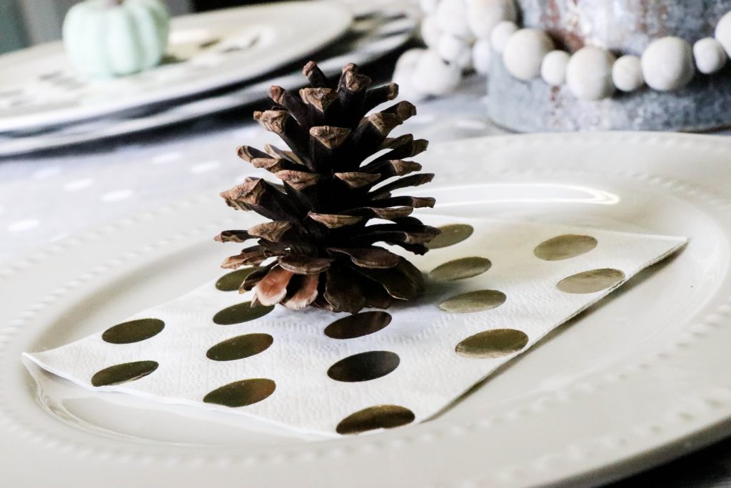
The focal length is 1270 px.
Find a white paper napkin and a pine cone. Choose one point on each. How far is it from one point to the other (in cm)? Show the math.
White paper napkin: pixel (393, 340), depth ≈ 35.9 cm
Pine cone: pixel (332, 200), depth ≈ 38.3 cm
Difference in the image plane ≈ 4.4 cm
Depth difference = 38.3 − 35.9 = 2.4 cm
Total distance = √(difference in the image plane² + depth difference²) = √(4.4² + 2.4²) = 5.0 cm
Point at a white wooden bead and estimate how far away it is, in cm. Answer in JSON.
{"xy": [590, 73], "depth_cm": 48.8}
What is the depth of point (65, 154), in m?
0.62
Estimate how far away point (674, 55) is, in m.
0.47
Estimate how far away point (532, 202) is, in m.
0.45
